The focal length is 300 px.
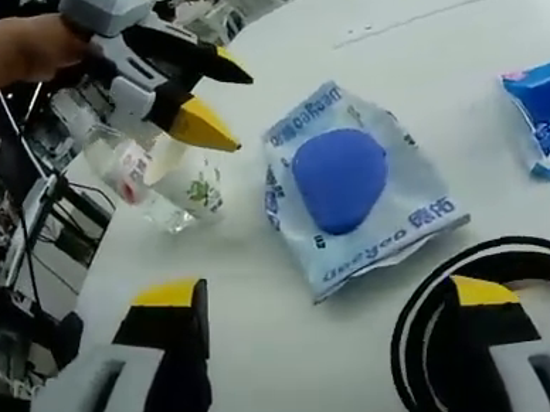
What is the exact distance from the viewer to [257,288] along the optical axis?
0.228 m

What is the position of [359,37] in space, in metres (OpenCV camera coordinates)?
(0.122, -0.252, 0.385)

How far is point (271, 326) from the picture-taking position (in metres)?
0.200

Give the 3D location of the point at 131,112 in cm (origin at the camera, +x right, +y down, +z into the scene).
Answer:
(-8.8, -5.1, 15.8)

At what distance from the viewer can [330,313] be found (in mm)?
180

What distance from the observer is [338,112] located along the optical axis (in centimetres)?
27.6

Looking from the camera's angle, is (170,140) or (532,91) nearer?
(532,91)

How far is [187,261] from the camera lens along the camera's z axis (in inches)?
11.96

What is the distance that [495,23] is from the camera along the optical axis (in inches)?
8.83

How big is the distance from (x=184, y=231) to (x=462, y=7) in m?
0.467

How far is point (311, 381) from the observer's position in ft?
0.521

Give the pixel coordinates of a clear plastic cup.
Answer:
(128, 174)

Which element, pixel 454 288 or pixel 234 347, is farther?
pixel 234 347

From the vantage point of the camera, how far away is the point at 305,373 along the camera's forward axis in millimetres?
165

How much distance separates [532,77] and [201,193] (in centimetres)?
29.2

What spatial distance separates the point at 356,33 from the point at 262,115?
0.204 m

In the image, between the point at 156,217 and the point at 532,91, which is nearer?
the point at 532,91

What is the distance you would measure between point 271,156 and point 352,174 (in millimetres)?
105
